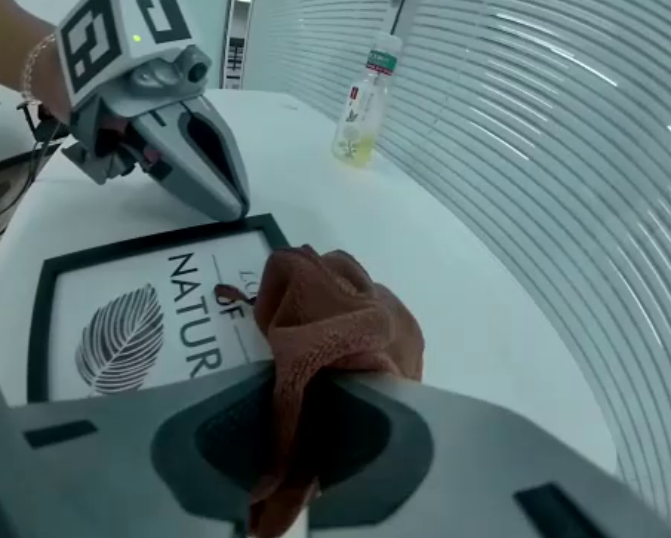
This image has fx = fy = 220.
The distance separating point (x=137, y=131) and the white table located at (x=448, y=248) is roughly 35 cm.
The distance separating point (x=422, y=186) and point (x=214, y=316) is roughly 42 cm.
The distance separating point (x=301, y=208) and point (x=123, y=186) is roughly 21 cm.
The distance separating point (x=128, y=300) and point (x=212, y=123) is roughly 16 cm.
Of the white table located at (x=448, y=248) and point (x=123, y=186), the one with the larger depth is the white table located at (x=448, y=248).
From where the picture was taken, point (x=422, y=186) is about 41 cm away.
